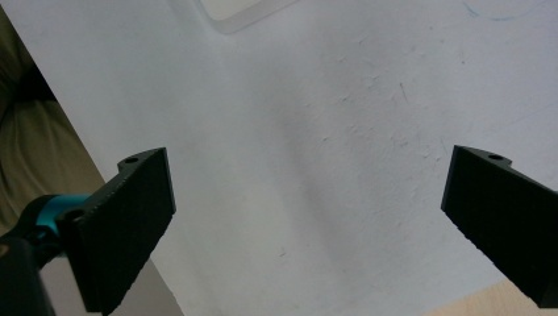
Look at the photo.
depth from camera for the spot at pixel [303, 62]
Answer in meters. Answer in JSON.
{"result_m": 0.209}

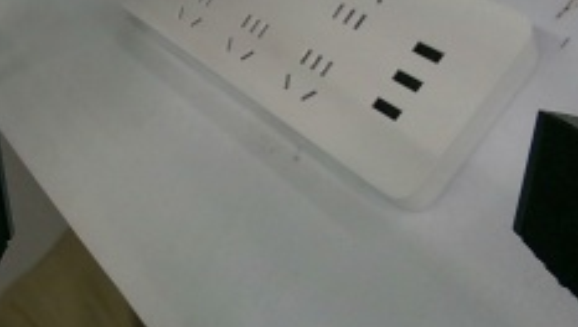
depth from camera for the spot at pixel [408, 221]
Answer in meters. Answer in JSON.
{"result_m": 0.242}

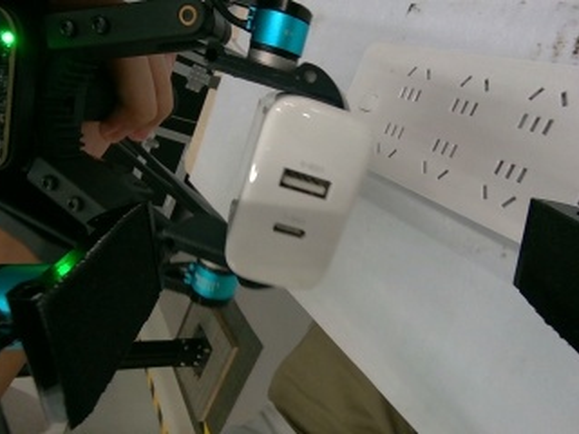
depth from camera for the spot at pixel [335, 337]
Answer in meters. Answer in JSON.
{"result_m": 0.304}

